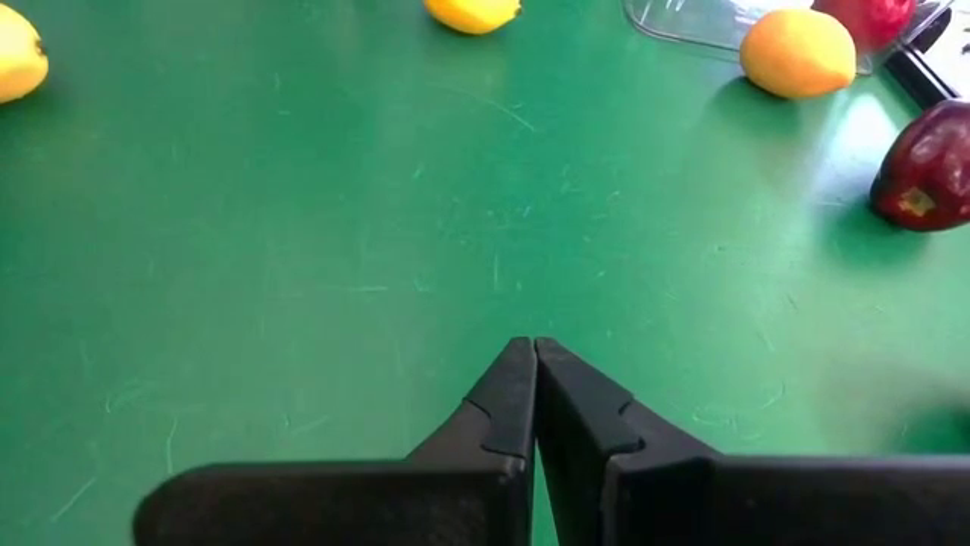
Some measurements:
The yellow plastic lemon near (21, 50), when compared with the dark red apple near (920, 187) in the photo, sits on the left.
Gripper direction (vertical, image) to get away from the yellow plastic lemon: down.
